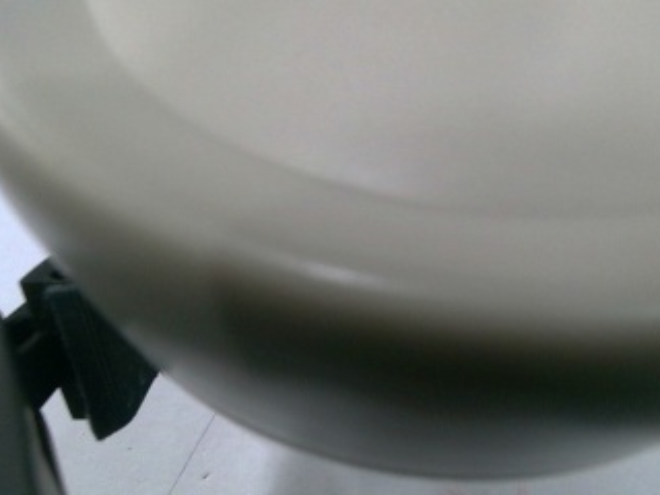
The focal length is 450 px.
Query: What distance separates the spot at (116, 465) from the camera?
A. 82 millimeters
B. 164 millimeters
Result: B
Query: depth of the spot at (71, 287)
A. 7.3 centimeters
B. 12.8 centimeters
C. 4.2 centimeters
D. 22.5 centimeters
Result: A
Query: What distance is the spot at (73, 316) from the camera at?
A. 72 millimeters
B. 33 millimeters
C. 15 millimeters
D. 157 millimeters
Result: A
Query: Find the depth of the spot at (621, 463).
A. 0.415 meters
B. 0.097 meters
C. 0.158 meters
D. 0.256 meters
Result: C
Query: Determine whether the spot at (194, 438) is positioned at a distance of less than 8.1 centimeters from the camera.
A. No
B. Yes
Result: A
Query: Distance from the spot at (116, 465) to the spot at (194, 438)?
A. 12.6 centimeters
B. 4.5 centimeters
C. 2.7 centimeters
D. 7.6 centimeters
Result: C
